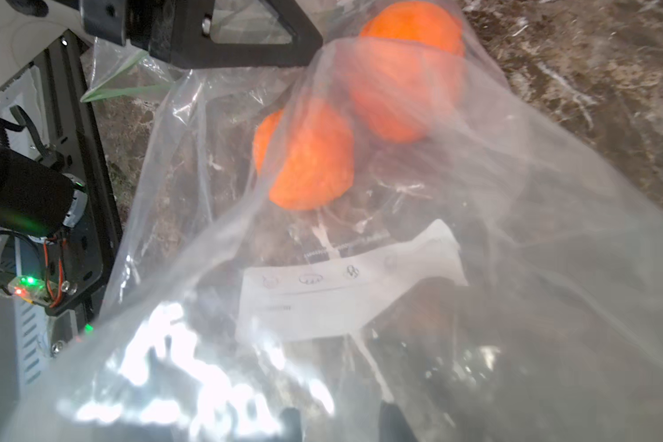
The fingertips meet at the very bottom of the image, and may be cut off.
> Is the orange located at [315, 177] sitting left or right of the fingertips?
left
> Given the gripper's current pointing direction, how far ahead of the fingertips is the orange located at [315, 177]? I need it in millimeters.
about 113 millimeters
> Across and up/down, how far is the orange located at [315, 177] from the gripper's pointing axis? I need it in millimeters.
16 millimeters to the left / 46 millimeters up
